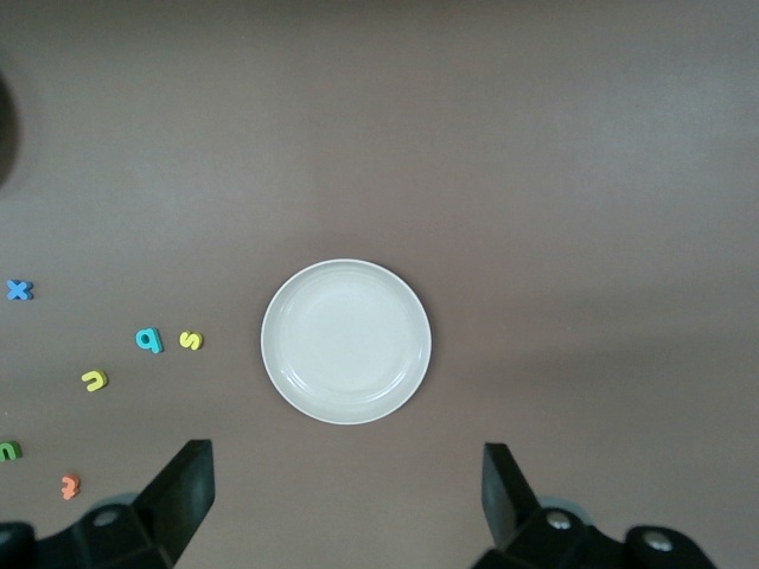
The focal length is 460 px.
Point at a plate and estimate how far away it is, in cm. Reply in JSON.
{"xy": [346, 337], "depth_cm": 55.5}
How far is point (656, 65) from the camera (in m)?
0.506
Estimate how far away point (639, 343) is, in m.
0.549
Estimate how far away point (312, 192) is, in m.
0.537
